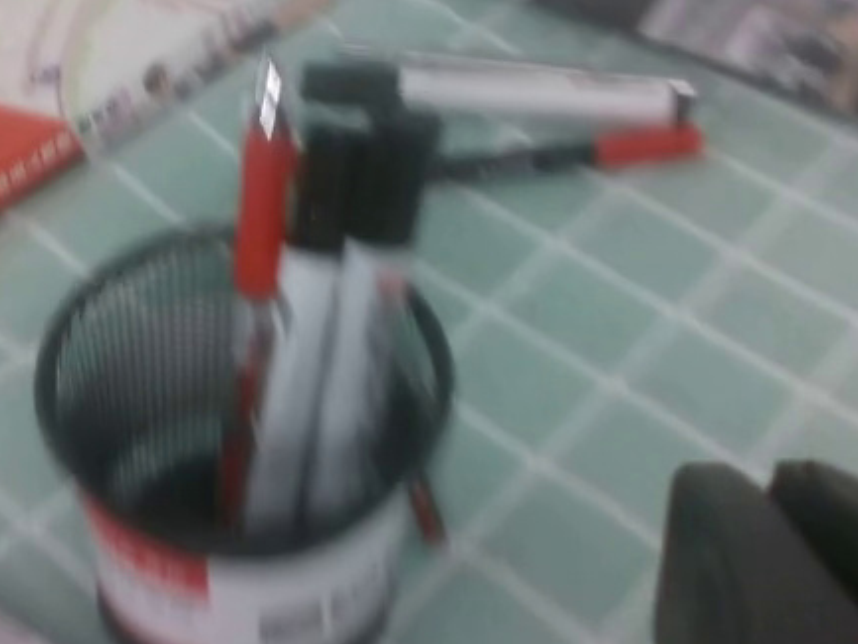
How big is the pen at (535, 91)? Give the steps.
True size ≈ 15.5 cm
Endpoints: (304, 77), (692, 101)
Size in pixels = sqrt((692 - 304)^2 + (101 - 77)^2) = 389 px
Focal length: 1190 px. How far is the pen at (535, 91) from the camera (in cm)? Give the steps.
Distance = focal length * true size / size in pixels = 1190 * 15.5 / 389 = 47.4 cm
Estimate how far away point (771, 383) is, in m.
0.397
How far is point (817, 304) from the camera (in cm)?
42.0
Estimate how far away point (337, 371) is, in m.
0.274
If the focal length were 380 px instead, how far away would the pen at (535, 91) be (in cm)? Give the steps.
Distance = focal length * true size / size in pixels = 380 * 15.5 / 389 = 15.1 cm
